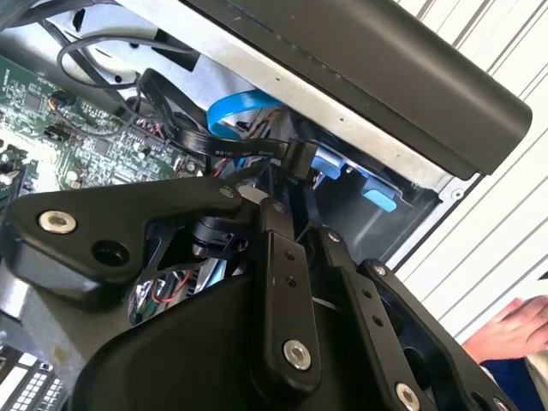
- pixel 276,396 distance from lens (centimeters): 6.2
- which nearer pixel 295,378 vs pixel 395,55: pixel 295,378
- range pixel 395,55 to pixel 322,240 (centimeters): 6.9
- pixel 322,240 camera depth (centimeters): 11.9
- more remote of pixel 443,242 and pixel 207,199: pixel 443,242
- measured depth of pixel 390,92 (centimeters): 12.2
